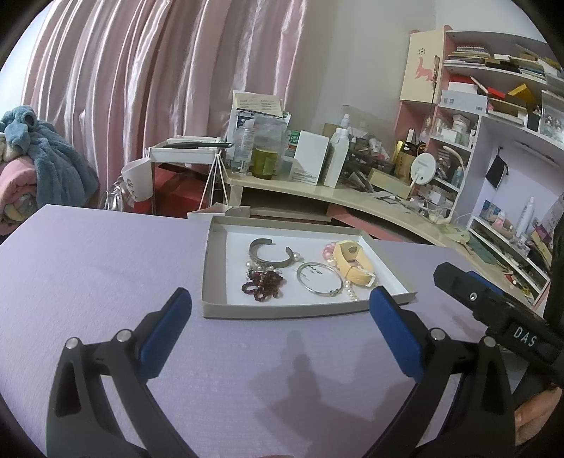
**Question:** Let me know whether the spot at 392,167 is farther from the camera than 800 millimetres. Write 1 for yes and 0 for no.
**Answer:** 1

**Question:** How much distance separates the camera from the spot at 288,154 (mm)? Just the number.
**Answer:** 762

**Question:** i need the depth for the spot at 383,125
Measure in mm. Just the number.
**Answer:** 1030

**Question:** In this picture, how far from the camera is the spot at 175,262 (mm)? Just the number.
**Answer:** 268

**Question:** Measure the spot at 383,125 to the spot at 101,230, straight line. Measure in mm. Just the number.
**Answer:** 1309

